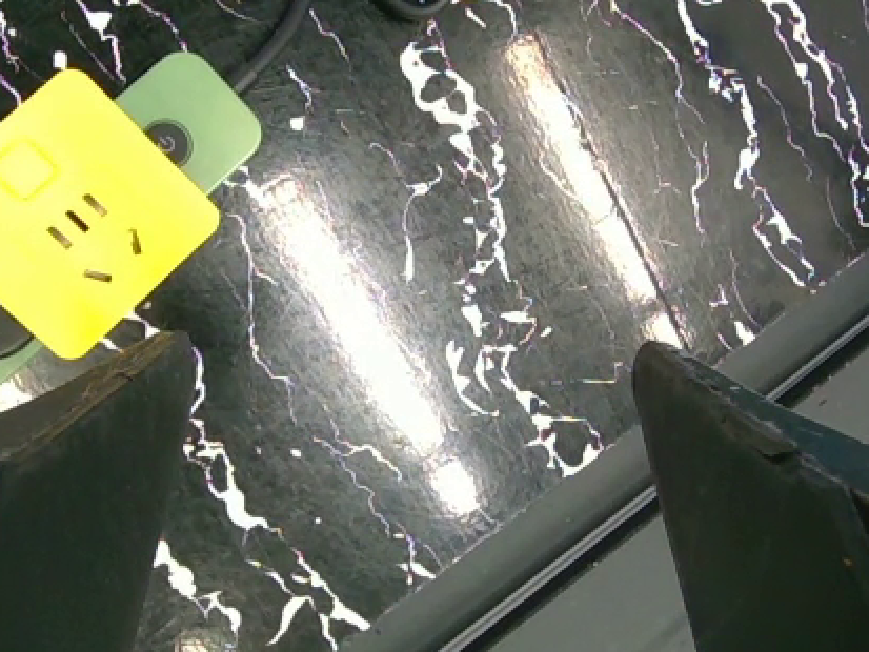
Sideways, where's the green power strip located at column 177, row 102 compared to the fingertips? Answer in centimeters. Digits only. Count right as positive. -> -8.6
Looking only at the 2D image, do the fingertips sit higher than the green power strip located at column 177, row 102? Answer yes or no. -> No.
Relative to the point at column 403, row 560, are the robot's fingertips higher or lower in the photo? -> Higher.
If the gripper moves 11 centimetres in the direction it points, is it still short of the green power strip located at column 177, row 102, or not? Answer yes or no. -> Yes.
